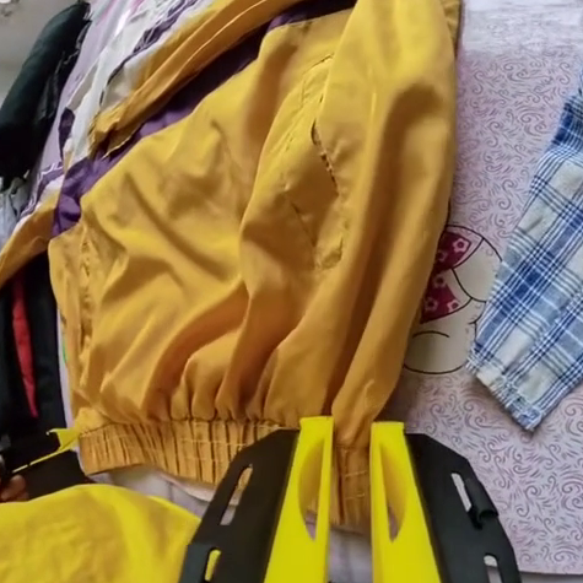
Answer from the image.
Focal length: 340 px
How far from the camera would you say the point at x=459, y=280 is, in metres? The depth is 0.158 m.
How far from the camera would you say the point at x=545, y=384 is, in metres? The depth is 0.120 m.
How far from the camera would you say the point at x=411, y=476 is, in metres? The depth is 0.076 m.
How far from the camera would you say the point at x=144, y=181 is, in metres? The depth is 0.309 m.
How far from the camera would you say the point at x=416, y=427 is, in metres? The depth is 0.156 m.
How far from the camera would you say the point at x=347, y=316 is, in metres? The depth is 0.152 m.
